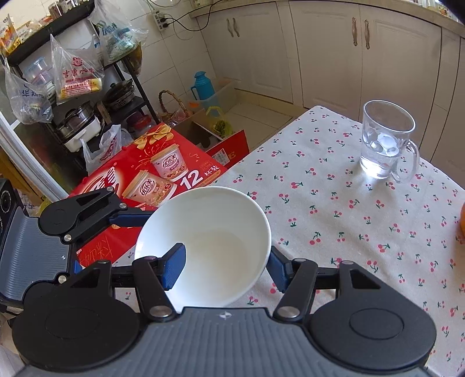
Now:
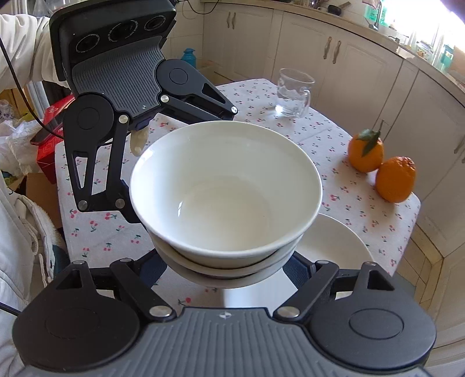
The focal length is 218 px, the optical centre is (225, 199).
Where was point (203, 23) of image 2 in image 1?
[204, 40]
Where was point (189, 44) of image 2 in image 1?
[198, 67]
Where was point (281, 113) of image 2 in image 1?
[375, 176]
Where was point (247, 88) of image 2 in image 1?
[308, 133]
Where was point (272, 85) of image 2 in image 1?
[336, 117]
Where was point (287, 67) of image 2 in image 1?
[316, 64]
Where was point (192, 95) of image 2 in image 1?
out of view
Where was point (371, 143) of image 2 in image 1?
out of view
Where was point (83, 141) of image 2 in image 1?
out of view
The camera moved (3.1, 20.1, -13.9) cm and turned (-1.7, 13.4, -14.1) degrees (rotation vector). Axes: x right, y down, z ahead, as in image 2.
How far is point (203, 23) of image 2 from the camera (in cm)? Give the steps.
In image 1: (204, 40)
Lens distortion: too large to triangulate
Estimated depth ≈ 143.7 cm
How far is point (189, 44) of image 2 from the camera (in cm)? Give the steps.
In image 1: (198, 67)
Lens distortion: too large to triangulate
Estimated depth ≈ 154.8 cm
